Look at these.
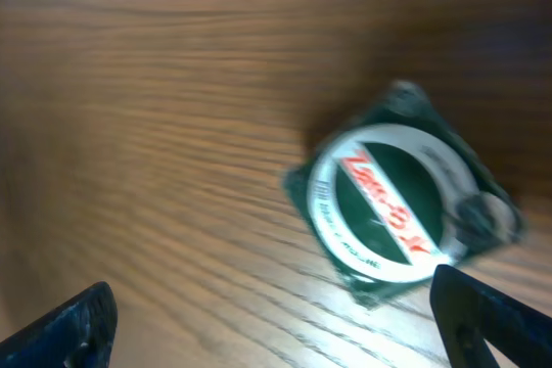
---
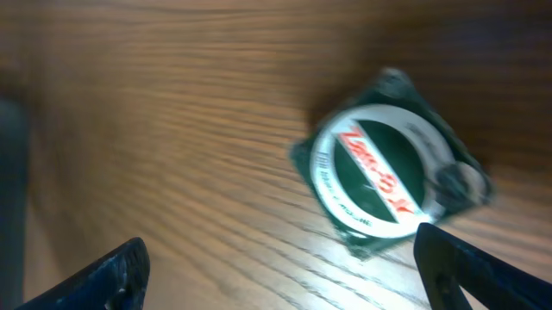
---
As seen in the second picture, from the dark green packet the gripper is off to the left.
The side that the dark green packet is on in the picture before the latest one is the right.
